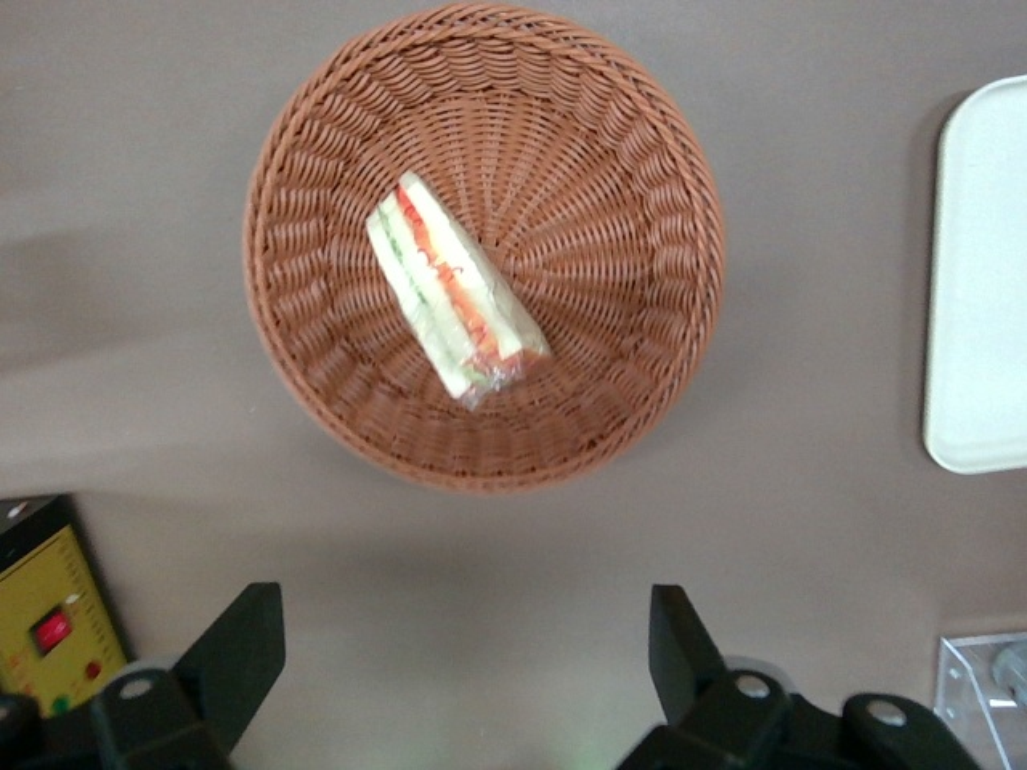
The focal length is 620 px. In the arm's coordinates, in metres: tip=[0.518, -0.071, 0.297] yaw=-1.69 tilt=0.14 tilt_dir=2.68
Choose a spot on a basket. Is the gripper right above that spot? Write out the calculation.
Basket: at (548, 140)
Going straight down, the gripper lands at: (517, 344)
Gap right in the image ≈ 0.020 m
Gap up in the image ≈ 0.135 m
Image right, in the arm's axes = (cos(yaw), sin(yaw)) = (cos(-1.69), sin(-1.69)) = (-0.119, -0.993)
Image up, in the arm's axes = (-sin(yaw), cos(yaw)) = (0.993, -0.119)
Move = gap right × image right + gap up × image up = 0.020 × (-0.119, -0.993) + 0.135 × (0.993, -0.119) = (0.132, -0.036) m
Target = tip + move = (0.518, -0.071) + (0.132, -0.036) = (0.650, -0.107) m
Distance to move = √(0.132² + (-0.036)²) = 0.137 m
Lined up (within 0.02 m)? 0.137 ≥ 0.02, so no
